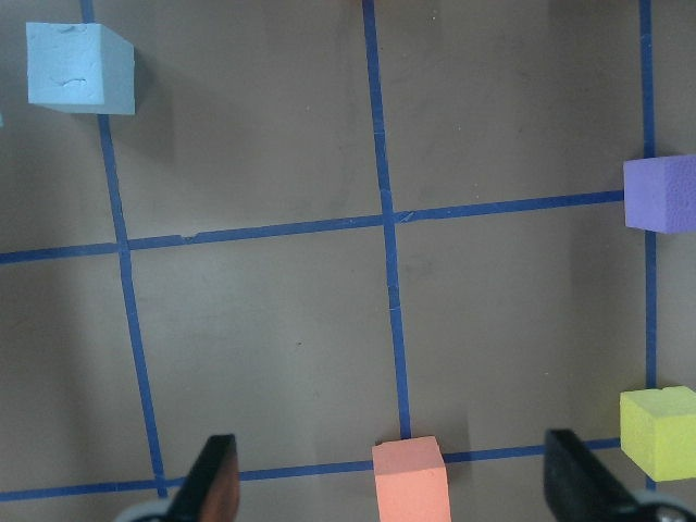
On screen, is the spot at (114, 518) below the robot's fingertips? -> yes
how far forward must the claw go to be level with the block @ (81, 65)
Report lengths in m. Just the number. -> 0.240
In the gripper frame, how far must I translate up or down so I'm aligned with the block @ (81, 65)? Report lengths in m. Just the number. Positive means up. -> 0.180
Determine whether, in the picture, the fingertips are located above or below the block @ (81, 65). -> below
